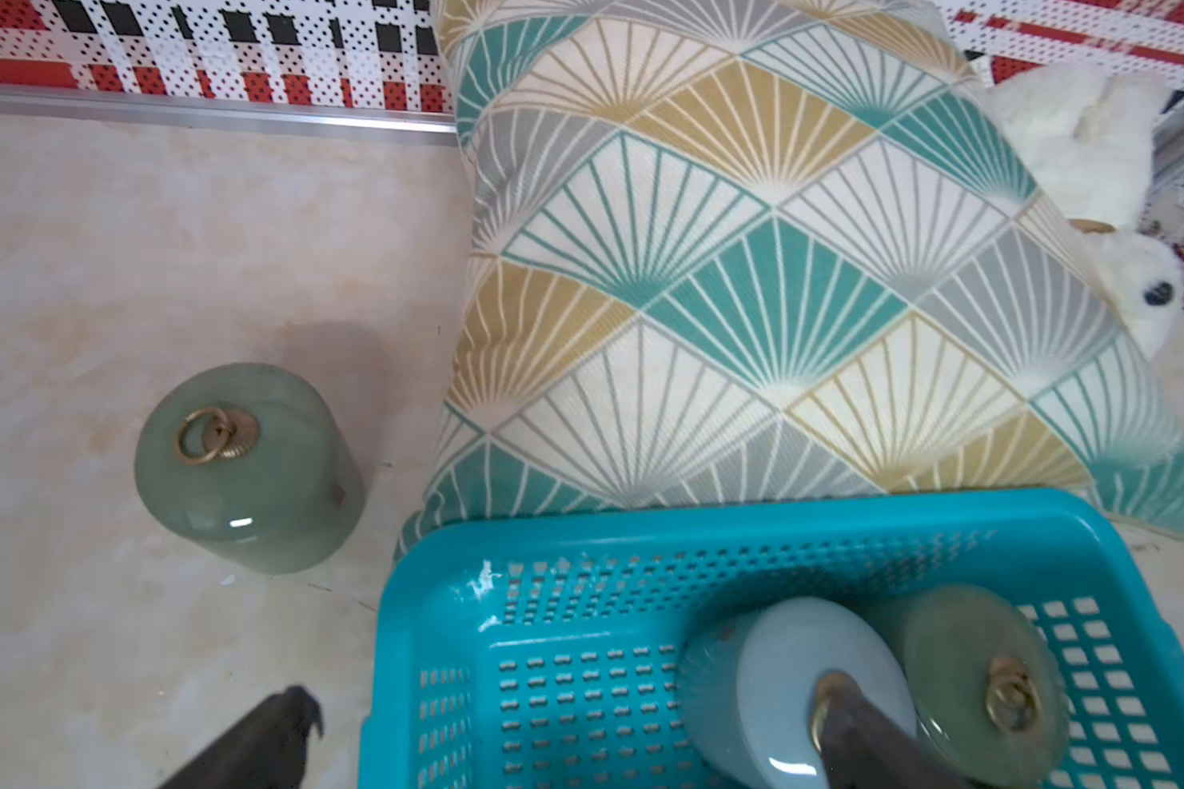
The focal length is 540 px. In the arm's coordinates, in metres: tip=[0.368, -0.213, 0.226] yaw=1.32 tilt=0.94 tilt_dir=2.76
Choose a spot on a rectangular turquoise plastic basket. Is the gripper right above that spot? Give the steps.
Rectangular turquoise plastic basket: pixel (526, 743)
Where the gripper would land: (485, 707)
Error right in the picture ≈ 0.023 m
Error up in the picture ≈ -0.016 m
Picture right, in the arm's axes = (cos(yaw), sin(yaw)) = (cos(1.32), sin(1.32)) = (0.248, 0.969)
Picture up, in the arm's axes = (-sin(yaw), cos(yaw)) = (-0.969, 0.248)
Move = error right × picture right + error up × picture up = 0.023 × (0.248, 0.969) + (-0.016) × (-0.969, 0.248) = (0.021, 0.018) m
Goal = tip + move = (0.368, -0.213) + (0.021, 0.018) = (0.389, -0.195) m
Length of the move = √(0.021² + 0.018²) = 0.028 m
Lined up (within 0.02 m)? 0.028 ≥ 0.02, so no
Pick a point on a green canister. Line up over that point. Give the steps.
Green canister: pixel (249, 483)
Where the gripper would land: (485, 707)
Error right in the picture ≈ -0.108 m
Error up in the picture ≈ 0.079 m
Picture right, in the arm's axes = (cos(yaw), sin(yaw)) = (cos(1.32), sin(1.32)) = (0.248, 0.969)
Picture up, in the arm's axes = (-sin(yaw), cos(yaw)) = (-0.969, 0.248)
Move = error right × picture right + error up × picture up = -0.108 × (0.248, 0.969) + 0.079 × (-0.969, 0.248) = (-0.103, -0.085) m
Goal = tip + move = (0.368, -0.213) + (-0.103, -0.085) = (0.265, -0.298) m
Length of the move = √((-0.103)² + (-0.085)²) = 0.134 m
Lined up to begin with (within 0.02 m)? 0.134 ≥ 0.02, so no
